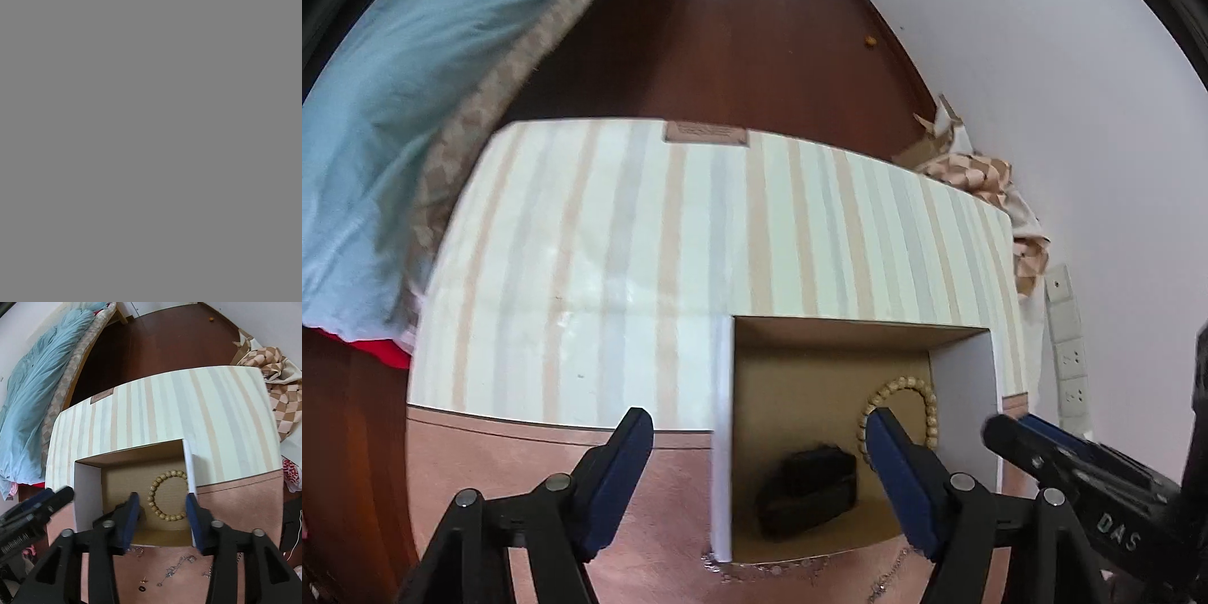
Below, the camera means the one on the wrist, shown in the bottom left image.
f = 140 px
| the pink mat near column 237, row 501 distance from lens (meters) | 0.173 |
| nearer item, pixel column 252, row 435 vs pixel column 148, row 375 | pixel column 252, row 435 |
| which nearer pixel column 219, row 536 vs pixel column 43, row 443 | pixel column 219, row 536 |
| pixel column 53, row 390 distance to camera (meters) | 0.454 |
| distance camera to pixel column 46, row 442 (meters) | 0.438 |
